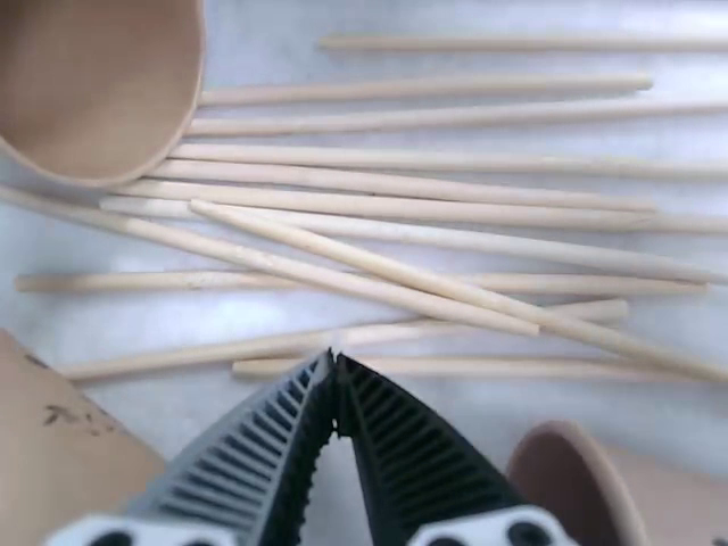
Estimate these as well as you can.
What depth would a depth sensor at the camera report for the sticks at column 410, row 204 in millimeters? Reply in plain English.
Relative to the camera, the sticks at column 410, row 204 sit at a depth of 146 millimetres.
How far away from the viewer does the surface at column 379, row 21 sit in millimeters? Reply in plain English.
The z-distance from the camera to the surface at column 379, row 21 is 159 millimetres.
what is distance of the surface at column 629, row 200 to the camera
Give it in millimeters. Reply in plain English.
The photo places the surface at column 629, row 200 at a depth of 139 millimetres.
